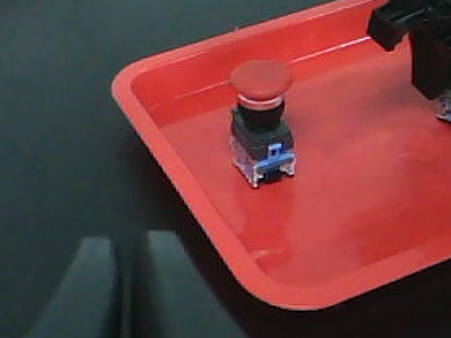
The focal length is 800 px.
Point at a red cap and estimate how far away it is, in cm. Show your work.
Position in the image: (262, 83)
Edge pixels: (231, 84), (290, 84)
Span in the image = 290 - 231 = 59 px
True span ≈ 3.4 cm
Depth = focal length · true span / span in the image = 800 · 3.4 / 59 = 46.1 cm
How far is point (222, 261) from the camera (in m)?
0.467
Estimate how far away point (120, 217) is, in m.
0.510
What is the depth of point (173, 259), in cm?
10.9
